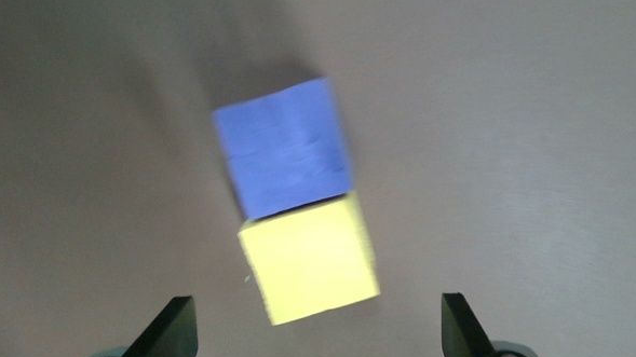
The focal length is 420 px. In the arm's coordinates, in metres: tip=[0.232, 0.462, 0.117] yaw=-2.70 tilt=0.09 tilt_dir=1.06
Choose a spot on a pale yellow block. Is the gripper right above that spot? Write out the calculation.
Pale yellow block: at (309, 253)
Where the gripper would land: (334, 237)
Gap right in the image ≈ -0.013 m
Gap up in the image ≈ -0.009 m
Image right, in the arm's axes = (cos(yaw), sin(yaw)) = (cos(-2.70), sin(-2.70)) = (-0.904, -0.427)
Image up, in the arm's axes = (-sin(yaw), cos(yaw)) = (0.427, -0.904)
Move = gap right · image right + gap up · image up = -0.013 · (-0.904, -0.427) + (-0.009) · (0.427, -0.904) = (0.008, 0.014) m
New position = tip + move = (0.232, 0.462) + (0.008, 0.014) = (0.240, 0.476) m
Distance to move = √(0.008² + 0.014²) = 0.016 m
Lined up (within 0.02 m)? 0.016 < 0.02, so yes
